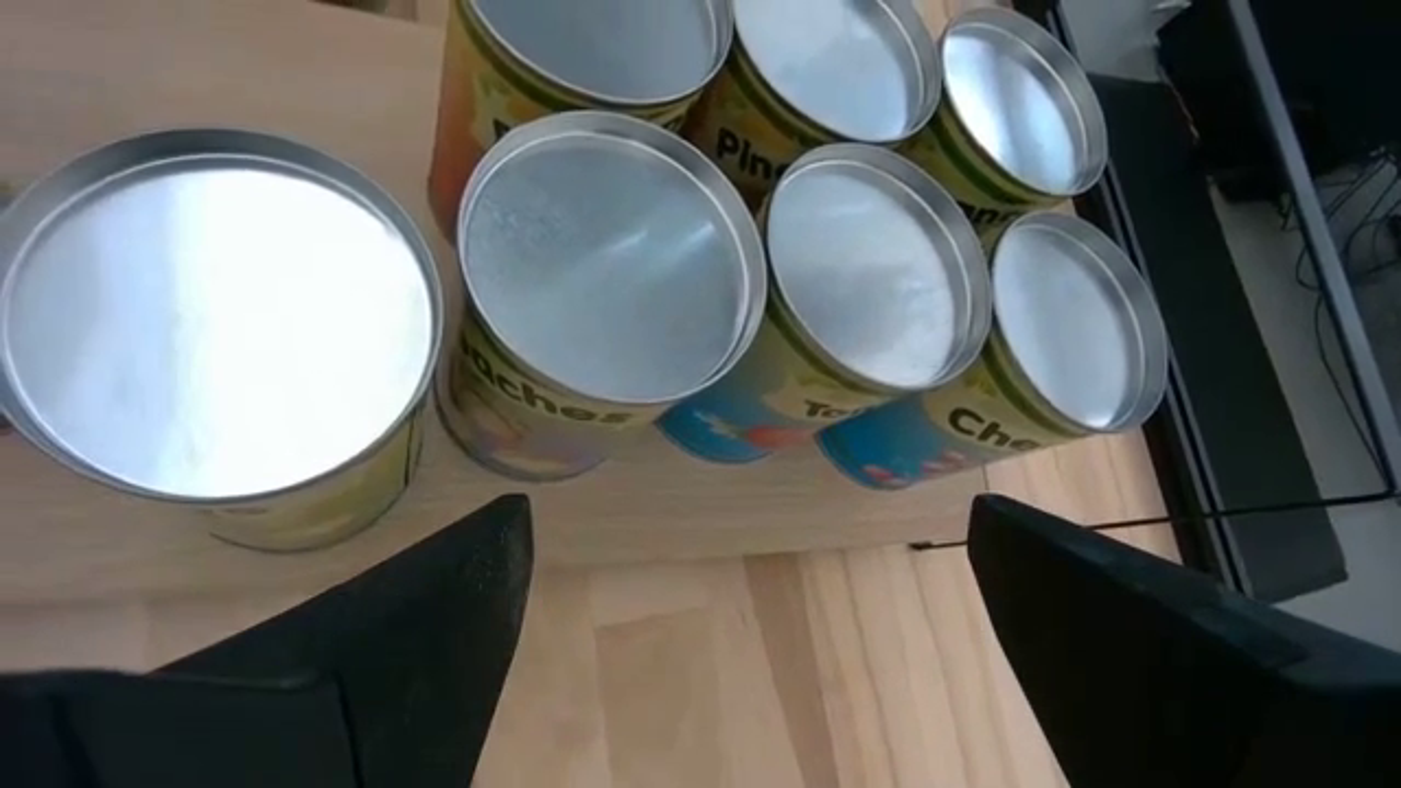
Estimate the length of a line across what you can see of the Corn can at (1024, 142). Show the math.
True size ~ 6.1 cm
Opposite edges: (939, 51), (1073, 195)
Apparent size = sqrt((1073 - 939)**2 + (195 - 51)**2) = 197 px
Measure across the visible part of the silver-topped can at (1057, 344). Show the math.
True size ~ 8.7 cm
Opposite edges: (941, 474), (1130, 264)
Apparent size = sqrt((1130 - 941)**2 + (474 - 264)**2) = 283 px
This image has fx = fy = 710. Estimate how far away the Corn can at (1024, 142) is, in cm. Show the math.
Distance = focal length * true size / apparent size = 710 * 6.1 / 197 = 22.0 cm
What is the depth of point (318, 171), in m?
0.127
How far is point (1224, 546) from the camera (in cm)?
41.1
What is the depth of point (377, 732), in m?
0.064
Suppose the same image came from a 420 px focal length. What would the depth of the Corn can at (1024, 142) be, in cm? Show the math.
Distance = focal length * true size / apparent size = 420 * 6.1 / 197 = 13.0 cm
